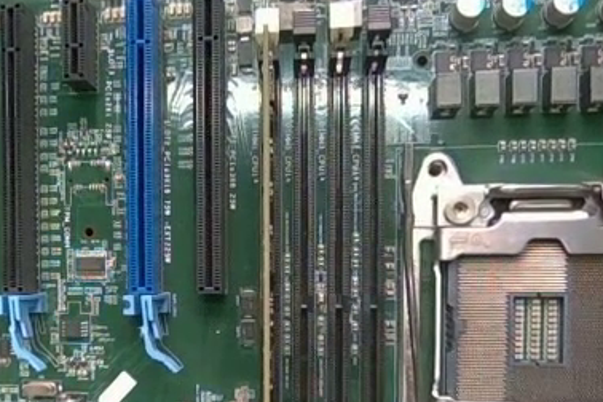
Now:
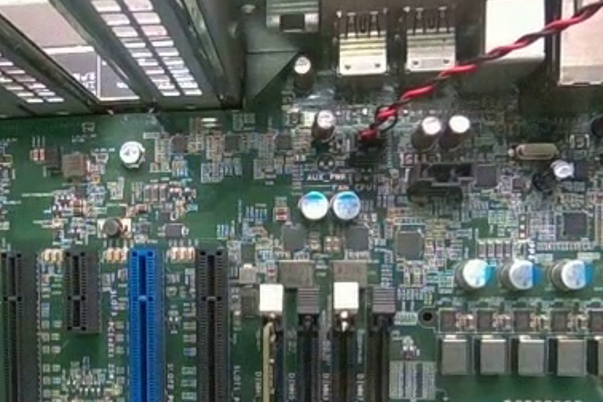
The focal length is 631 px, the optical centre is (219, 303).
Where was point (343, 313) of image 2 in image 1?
[339, 47]
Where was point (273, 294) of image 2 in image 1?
[270, 16]
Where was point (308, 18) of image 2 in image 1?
out of view
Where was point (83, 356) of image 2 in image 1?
[81, 117]
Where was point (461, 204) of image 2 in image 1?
out of view
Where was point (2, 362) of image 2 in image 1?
out of view
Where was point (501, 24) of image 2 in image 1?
out of view
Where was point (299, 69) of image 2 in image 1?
out of view
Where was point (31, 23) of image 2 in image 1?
out of view
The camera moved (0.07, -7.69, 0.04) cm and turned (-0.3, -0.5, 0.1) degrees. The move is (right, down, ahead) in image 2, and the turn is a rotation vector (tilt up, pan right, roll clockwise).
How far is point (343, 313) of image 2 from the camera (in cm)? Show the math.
In image 1: (339, 47)
Lens distortion: small
Without the rotation = (339, 47) rotated by (0.3, 0.5, -0.1) degrees = (345, 42)
Parallax in y = 42 - 313 = -271 px
Pixels from centre = 42 - 303 = -261 px
Depth = (focal length × move down - pixels from centre × move ahead) / parallax = (631 × (-7.69) - (-261) × 0.04) / (-271) = (-4852.39 - (-10.44)) / (-271) = -4841.95 / (-271) = 17.9 cm
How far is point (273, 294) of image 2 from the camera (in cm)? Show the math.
In image 1: (270, 16)
Lens distortion: small
Without the rotation = (270, 16) rotated by (0.3, 0.5, -0.1) degrees = (275, 12)
Parallax in y = 12 - 294 = -282 px
Pixels from centre = 12 - 303 = -291 px
Depth = (focal length × move down - pixels from centre × move ahead) / parallax = (631 × (-7.69) - (-291) × 0.04) / (-282) = (-4852.39 - (-11.64)) / (-282) = -4840.75 / (-282) = 17.2 cm
